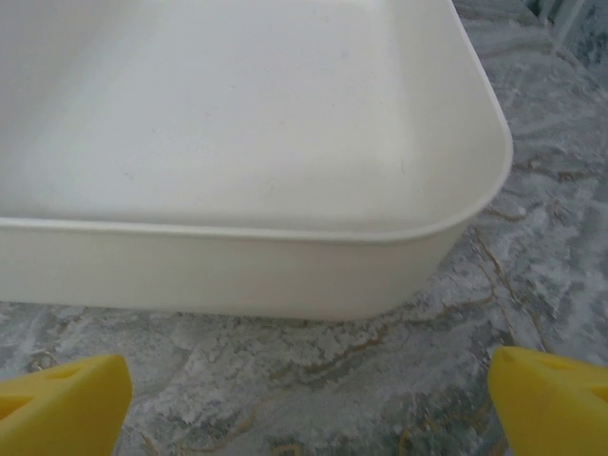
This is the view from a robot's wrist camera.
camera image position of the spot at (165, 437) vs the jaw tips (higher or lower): Lower
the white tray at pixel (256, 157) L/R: Left
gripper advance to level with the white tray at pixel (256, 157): 0.151 m
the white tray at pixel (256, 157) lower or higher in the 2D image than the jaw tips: Higher
